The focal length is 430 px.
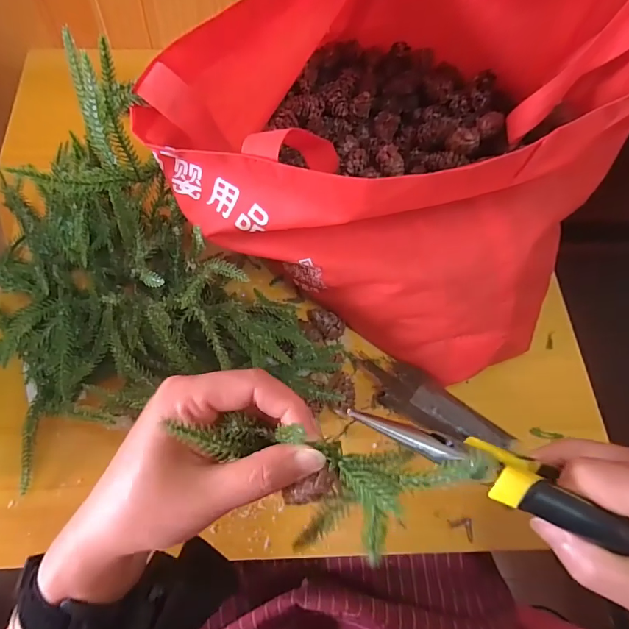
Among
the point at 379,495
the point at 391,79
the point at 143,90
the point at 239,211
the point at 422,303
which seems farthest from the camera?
the point at 391,79

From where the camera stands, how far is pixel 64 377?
0.980 ft

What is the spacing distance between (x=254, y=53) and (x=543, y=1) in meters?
0.210

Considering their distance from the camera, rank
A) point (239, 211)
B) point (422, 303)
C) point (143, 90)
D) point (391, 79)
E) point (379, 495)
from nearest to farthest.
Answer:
1. point (379, 495)
2. point (143, 90)
3. point (239, 211)
4. point (422, 303)
5. point (391, 79)

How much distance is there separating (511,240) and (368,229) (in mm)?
108

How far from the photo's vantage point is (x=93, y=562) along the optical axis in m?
0.172

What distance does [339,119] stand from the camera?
1.432ft

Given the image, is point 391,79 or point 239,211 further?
point 391,79

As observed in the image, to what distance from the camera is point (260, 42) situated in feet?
1.005

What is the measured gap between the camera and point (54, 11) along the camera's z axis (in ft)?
1.672

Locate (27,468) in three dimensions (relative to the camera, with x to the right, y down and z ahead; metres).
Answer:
(-0.234, 0.125, 0.316)

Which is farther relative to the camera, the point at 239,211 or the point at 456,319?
the point at 456,319

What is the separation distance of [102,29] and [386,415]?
57.6cm

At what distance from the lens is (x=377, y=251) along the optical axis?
33.9 centimetres

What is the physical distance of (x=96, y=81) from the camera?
0.833 feet

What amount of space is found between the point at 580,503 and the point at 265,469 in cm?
13.0

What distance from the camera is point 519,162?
0.281 m

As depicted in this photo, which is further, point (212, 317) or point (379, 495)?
point (212, 317)

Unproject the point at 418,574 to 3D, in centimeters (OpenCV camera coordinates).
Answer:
(9.1, 23.7, 38.9)

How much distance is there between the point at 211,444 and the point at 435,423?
241 millimetres

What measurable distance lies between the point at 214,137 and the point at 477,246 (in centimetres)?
21.2

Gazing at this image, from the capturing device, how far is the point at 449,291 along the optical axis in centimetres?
34.7

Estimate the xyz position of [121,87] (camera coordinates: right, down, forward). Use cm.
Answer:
(-12.6, -14.5, 27.1)
